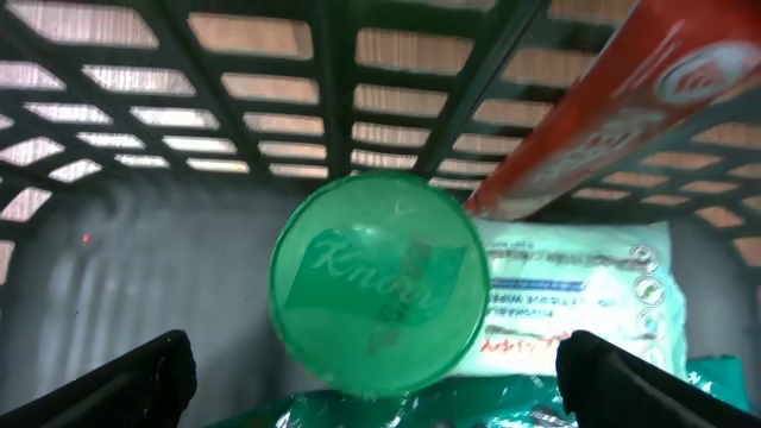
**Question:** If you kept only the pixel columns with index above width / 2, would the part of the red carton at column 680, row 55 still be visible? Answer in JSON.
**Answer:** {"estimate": "yes"}

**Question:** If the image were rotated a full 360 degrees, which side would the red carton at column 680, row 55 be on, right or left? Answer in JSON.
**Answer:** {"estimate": "right"}

